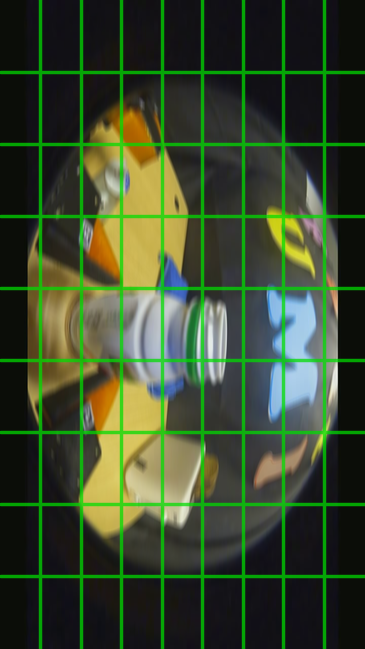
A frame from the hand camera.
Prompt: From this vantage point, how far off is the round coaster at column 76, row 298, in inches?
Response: Close to 6.2 in.

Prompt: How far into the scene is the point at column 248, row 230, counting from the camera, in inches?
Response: Approximately 17.9 in.

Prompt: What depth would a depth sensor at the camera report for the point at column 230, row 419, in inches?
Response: 13.2 in from the camera.

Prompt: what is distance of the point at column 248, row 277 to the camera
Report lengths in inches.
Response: 16.5 in from the camera.

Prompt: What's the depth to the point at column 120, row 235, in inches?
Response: 8.7 in, roughly.

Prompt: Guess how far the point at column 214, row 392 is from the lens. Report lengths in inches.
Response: It's roughly 15.0 in from the lens.

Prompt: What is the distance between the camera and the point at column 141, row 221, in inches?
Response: Roughly 11.0 in.

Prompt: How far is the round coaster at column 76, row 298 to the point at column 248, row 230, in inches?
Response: Around 23.7 in.

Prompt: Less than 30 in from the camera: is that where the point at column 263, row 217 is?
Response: yes

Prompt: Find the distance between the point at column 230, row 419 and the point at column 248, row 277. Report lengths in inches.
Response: I'd say 15.4 in.

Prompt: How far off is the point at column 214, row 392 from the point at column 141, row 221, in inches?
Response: Somewhere around 17.0 in.

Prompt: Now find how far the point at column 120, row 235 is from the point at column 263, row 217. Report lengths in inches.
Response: The distance is about 23.6 in.

